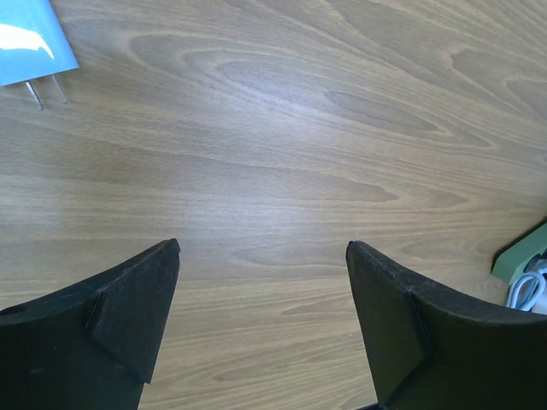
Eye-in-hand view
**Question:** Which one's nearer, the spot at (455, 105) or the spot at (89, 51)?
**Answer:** the spot at (89, 51)

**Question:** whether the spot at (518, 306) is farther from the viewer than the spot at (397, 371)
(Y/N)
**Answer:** Y

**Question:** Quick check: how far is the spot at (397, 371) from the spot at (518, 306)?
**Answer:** 63.3 cm

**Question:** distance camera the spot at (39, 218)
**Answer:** 21.4 cm

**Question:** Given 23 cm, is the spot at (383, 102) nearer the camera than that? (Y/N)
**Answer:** N

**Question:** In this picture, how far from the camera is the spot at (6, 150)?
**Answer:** 19.5 cm

